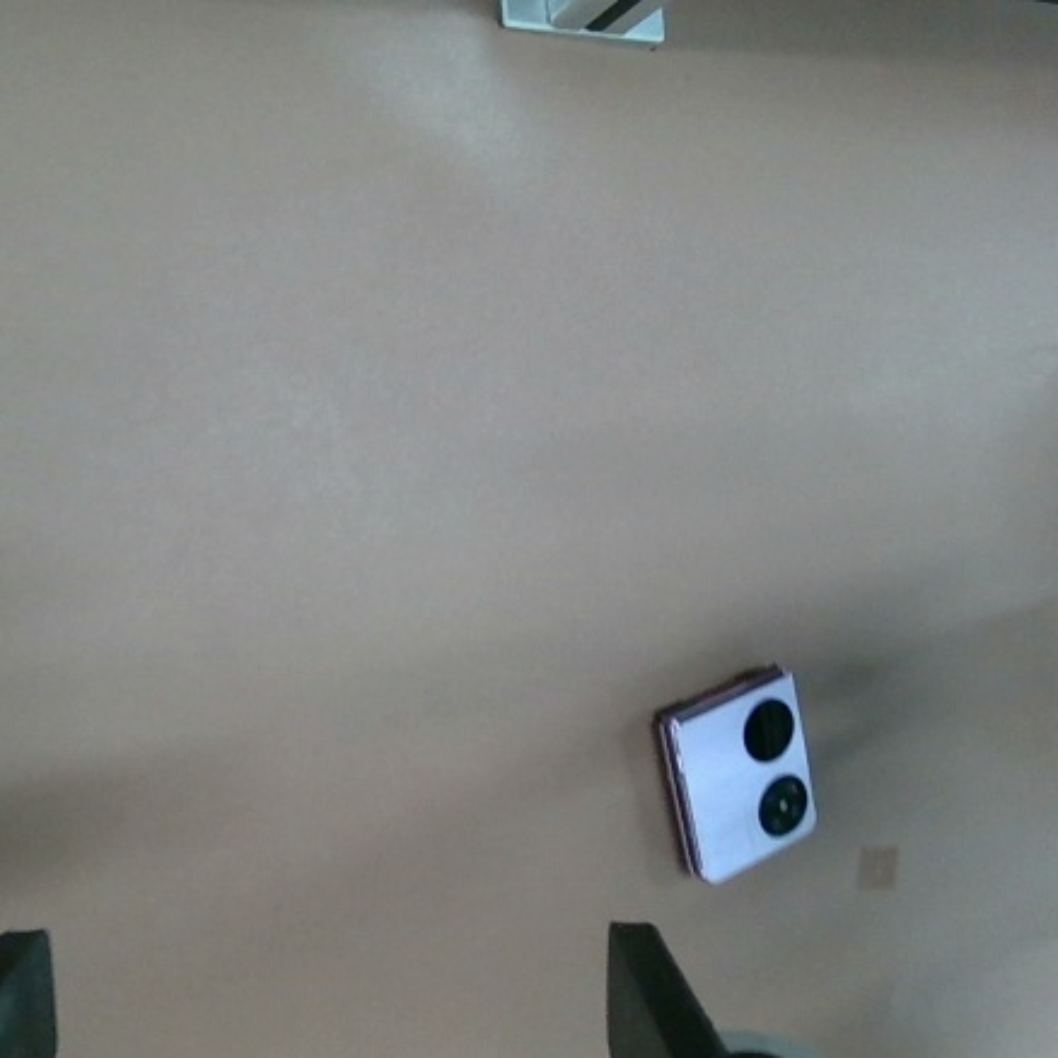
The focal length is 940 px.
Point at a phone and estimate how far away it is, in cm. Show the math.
Pixel: (737, 774)
Endpoints: (720, 687), (758, 862)
Span in pixels = √((758 − 720)² + (862 − 687)²) = 179 px
Physical span ≈ 8.9 cm
Distance = focal length × physical span ÷ span in pixels = 940 × 8.9 ÷ 179 = 46.7 cm
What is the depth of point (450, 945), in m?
0.407
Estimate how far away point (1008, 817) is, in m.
0.549
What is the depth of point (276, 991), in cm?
37.7
